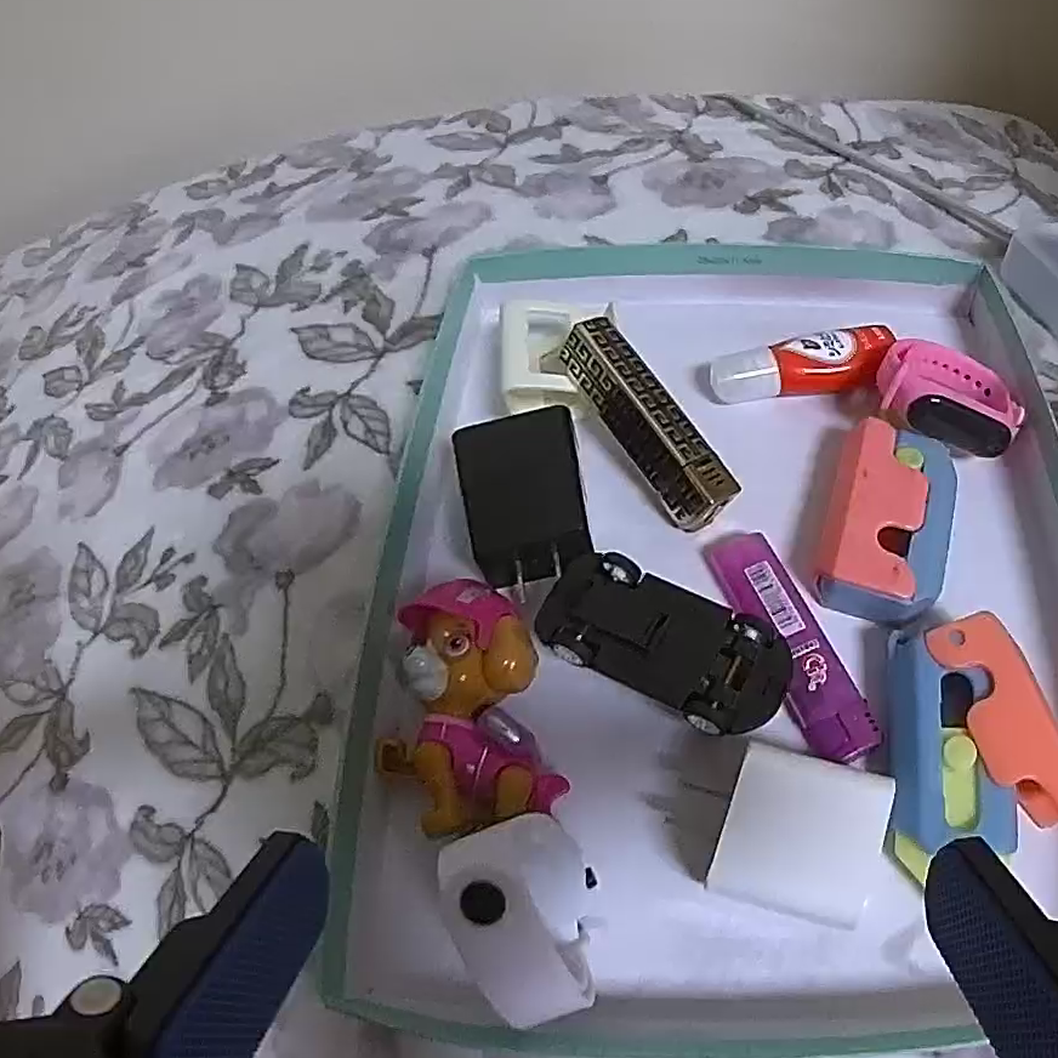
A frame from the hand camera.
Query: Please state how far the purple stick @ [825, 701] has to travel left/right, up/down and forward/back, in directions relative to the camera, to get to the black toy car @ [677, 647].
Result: left: 1.7 in, up: 0.6 in, back: 0.1 in
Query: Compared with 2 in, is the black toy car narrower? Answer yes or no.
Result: yes
